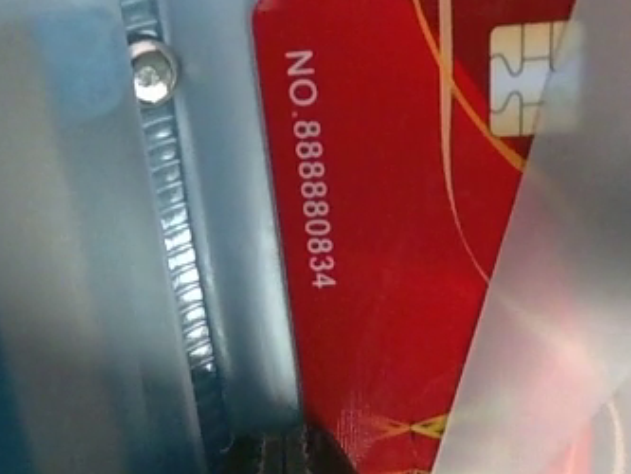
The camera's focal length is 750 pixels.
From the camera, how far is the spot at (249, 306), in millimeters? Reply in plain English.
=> Somewhere near 84 mm.
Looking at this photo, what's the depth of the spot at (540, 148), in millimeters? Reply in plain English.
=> Close to 74 mm.
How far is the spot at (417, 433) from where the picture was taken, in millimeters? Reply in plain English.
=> 91 mm.
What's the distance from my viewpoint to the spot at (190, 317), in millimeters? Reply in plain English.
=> Maybe 84 mm.
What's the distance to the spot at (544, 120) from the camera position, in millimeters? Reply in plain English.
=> About 72 mm.
